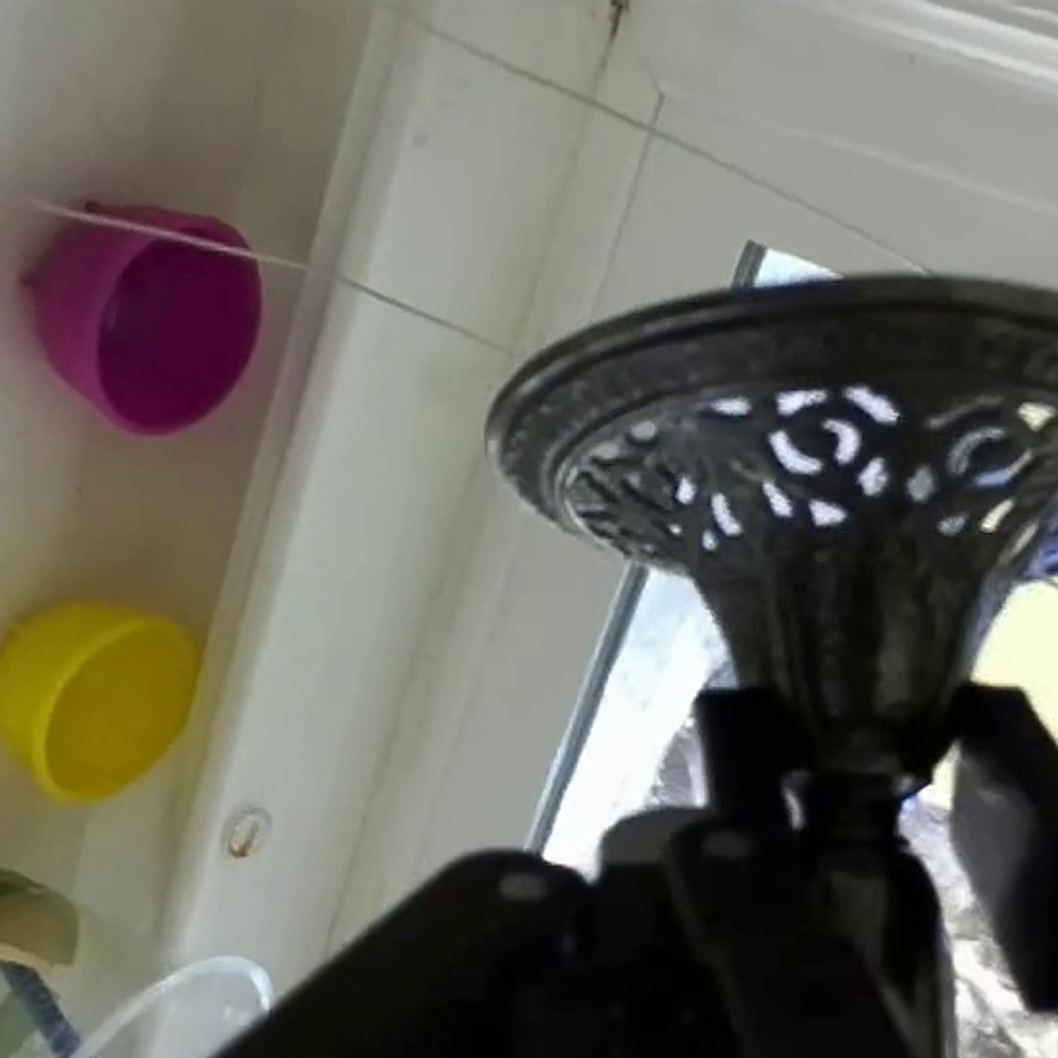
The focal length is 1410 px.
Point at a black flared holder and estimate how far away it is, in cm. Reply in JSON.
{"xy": [887, 445], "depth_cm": 14.9}
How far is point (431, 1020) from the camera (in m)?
0.101
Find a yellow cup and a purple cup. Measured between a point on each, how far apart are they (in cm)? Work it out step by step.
Yellow cup: pixel (93, 703), depth ≈ 42.5 cm
Purple cup: pixel (145, 316), depth ≈ 39.1 cm
Difference across the image ≈ 11.3 cm
Depth difference = 42.5 - 39.1 = 3.4 cm
Total distance = sqrt(difference across the image^2 + depth difference^2) = sqrt(11.3^2 + 3.4^2) = 11.8 cm
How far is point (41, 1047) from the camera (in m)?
0.403
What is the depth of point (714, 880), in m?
0.122
